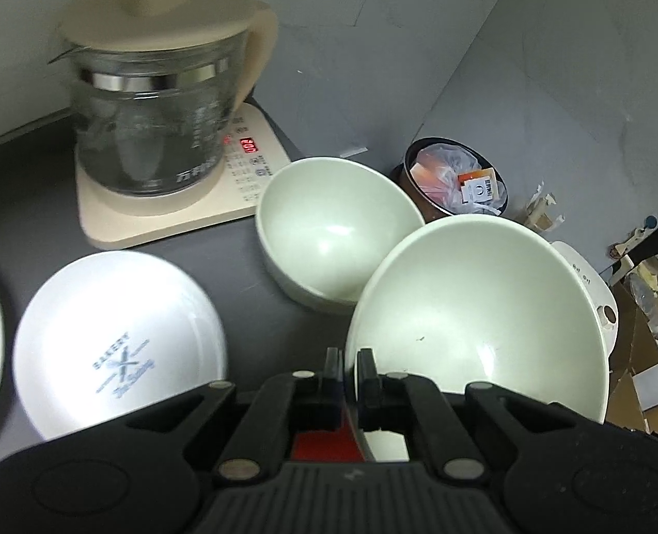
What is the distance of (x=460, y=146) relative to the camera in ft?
2.45

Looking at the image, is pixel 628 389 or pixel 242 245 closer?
pixel 242 245

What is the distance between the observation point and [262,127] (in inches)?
16.44

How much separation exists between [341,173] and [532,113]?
59.3cm

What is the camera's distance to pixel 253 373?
0.30 metres

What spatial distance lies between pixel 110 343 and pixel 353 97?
1.921ft

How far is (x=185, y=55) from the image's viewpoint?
0.20 metres

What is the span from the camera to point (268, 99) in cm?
53.5

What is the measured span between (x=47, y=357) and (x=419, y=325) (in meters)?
0.27

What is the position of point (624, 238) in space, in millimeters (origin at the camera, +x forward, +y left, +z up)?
(637, -623, 60)

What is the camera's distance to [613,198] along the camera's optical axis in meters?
0.63

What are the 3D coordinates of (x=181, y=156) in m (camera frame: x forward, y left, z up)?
(0.273, 0.115, 0.084)

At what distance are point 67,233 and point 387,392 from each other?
337 millimetres

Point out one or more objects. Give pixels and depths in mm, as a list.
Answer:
- smaller bowl [331, 231]: 377 mm
- tabletop [248, 278]: 342 mm
- large bowl [475, 314]: 213 mm

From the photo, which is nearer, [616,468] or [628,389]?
[616,468]

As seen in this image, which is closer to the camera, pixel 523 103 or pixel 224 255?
pixel 224 255

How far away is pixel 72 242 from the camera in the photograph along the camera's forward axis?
301 mm

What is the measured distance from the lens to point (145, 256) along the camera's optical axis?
28.6cm
